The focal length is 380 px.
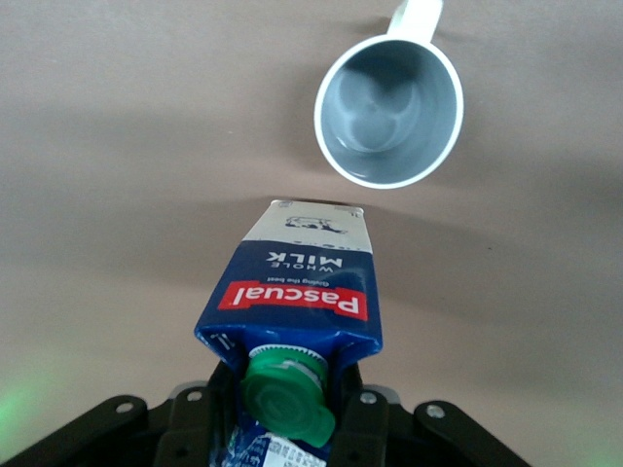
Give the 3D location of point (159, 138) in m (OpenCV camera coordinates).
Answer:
(-0.132, -0.084, 0.318)

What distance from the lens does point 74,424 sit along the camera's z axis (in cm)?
10.1

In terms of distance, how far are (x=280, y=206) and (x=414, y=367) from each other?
238mm

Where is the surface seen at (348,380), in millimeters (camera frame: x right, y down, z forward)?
(12, 50, 131)

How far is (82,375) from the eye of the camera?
42.3cm

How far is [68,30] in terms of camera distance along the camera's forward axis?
0.957 feet

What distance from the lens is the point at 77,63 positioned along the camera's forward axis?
0.300 m

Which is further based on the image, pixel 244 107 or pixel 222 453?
pixel 244 107

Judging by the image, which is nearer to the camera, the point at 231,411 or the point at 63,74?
the point at 231,411

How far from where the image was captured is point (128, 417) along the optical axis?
10.4 centimetres

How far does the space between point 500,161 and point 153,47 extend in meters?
0.291

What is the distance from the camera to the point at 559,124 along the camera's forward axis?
292 mm

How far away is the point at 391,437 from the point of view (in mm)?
106

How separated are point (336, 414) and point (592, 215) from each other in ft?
0.998

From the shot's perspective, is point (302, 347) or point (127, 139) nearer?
point (302, 347)

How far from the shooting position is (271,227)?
21.2cm

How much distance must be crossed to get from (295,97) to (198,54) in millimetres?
82

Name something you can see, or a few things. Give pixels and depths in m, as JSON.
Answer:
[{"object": "green cap", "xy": [289, 397], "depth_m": 0.125}, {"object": "milk", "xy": [297, 291], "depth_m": 0.146}]
